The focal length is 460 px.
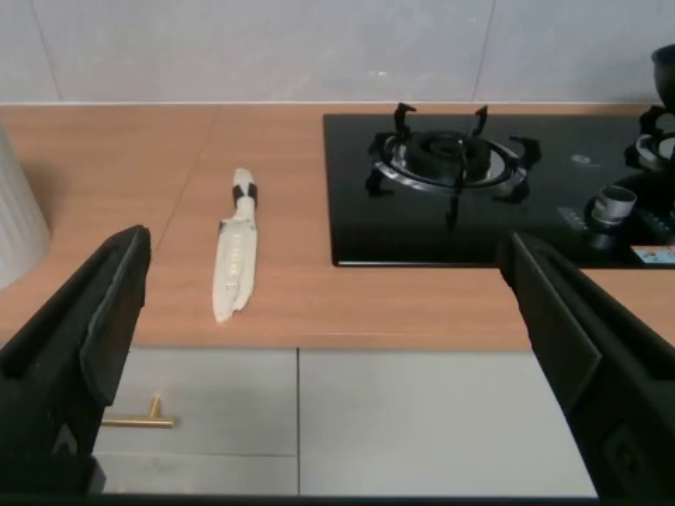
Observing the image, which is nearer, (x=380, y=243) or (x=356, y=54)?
(x=380, y=243)

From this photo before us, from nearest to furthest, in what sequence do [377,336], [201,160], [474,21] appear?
1. [377,336]
2. [201,160]
3. [474,21]

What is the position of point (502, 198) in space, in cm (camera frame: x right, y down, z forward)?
(20.0, -6.6, 58.4)

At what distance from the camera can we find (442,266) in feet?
1.590

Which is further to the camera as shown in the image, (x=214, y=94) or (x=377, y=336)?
(x=214, y=94)

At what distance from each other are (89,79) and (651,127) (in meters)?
0.966

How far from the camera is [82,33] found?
795 millimetres

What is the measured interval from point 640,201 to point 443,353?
1.094 ft

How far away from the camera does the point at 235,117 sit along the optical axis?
2.459ft

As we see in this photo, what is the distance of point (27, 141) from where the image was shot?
66.2 centimetres

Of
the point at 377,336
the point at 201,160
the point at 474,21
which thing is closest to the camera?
the point at 377,336

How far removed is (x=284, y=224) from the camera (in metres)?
0.524

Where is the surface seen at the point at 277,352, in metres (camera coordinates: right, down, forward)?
(-0.061, 0.099, 0.455)

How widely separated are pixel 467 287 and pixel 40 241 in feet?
1.465

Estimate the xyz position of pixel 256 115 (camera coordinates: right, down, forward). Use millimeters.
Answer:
(-137, -229, 757)

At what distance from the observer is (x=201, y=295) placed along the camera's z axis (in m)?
0.434

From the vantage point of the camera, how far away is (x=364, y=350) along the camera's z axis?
1.494 feet

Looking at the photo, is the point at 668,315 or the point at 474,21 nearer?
the point at 668,315

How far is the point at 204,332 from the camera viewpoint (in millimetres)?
413

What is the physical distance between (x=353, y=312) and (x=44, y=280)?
31.0 centimetres

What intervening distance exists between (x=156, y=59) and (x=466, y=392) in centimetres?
77.9

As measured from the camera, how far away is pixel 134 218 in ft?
1.700

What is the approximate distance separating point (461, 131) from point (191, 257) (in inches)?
17.84
